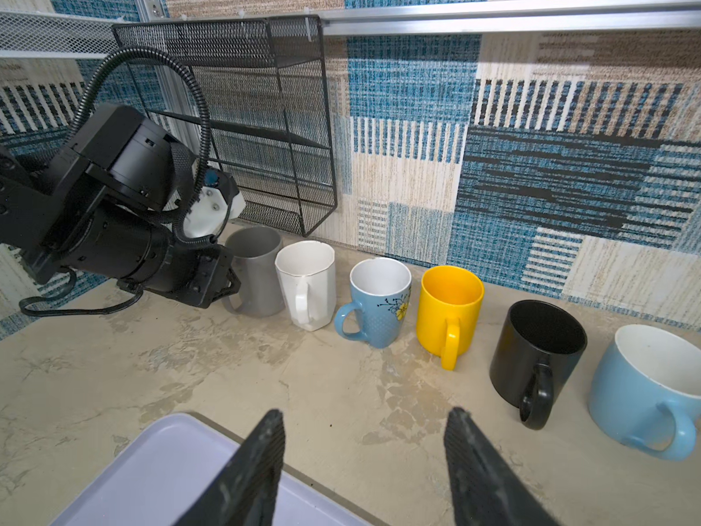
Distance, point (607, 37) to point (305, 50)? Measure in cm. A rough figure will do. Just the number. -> 42
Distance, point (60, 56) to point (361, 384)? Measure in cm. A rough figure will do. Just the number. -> 62
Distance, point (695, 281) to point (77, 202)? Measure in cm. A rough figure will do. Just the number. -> 75
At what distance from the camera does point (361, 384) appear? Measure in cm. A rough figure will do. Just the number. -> 39
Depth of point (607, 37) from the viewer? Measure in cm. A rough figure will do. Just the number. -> 35
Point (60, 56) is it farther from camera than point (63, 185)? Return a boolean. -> True
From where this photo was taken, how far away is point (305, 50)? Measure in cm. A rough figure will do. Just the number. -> 48
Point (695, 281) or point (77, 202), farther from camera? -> point (695, 281)
